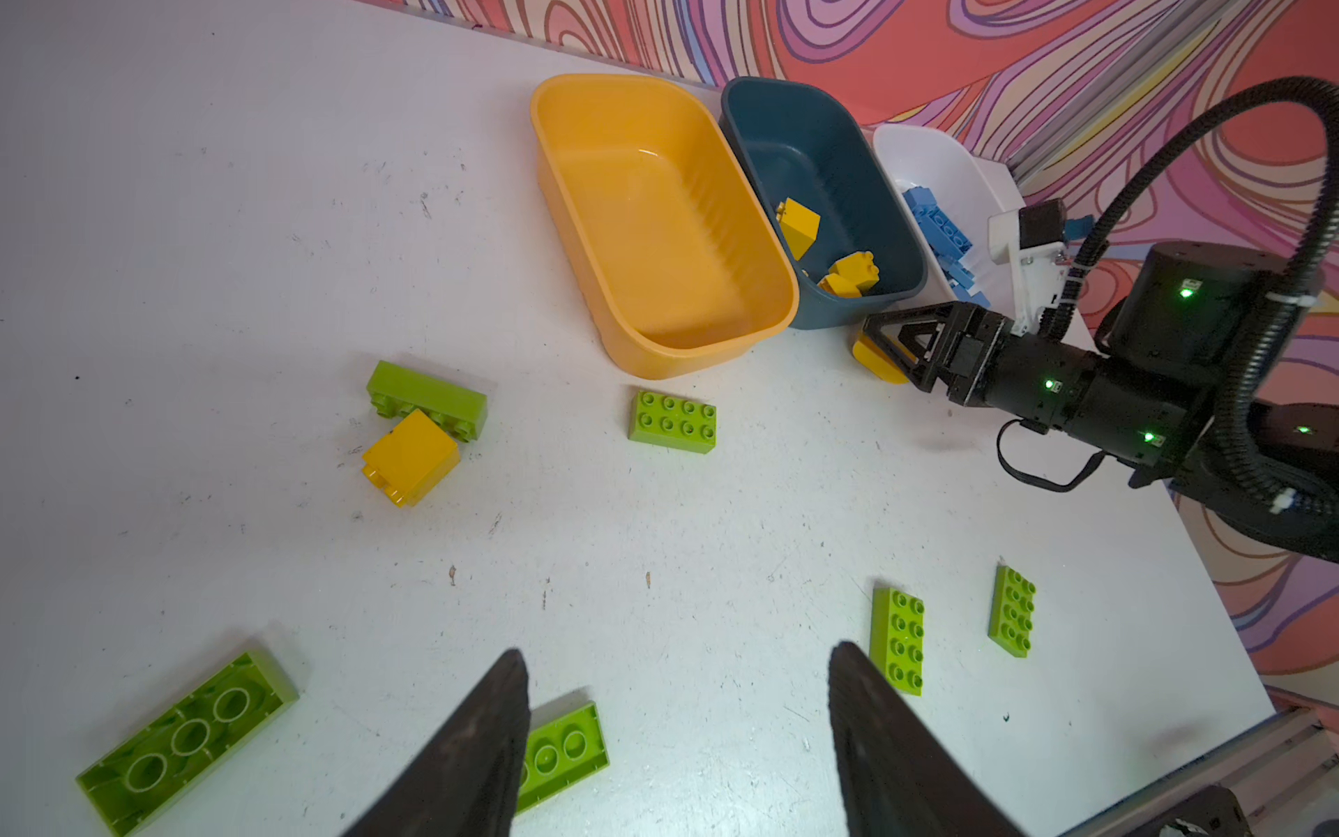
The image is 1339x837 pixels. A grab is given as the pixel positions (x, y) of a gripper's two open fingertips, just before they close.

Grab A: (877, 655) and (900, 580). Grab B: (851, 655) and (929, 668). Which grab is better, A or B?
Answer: B

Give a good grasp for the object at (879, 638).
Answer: [[848, 619], [932, 657]]

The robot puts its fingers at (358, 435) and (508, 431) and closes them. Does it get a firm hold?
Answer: Yes

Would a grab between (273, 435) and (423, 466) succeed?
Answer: No

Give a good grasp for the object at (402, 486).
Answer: [[351, 474], [499, 412]]

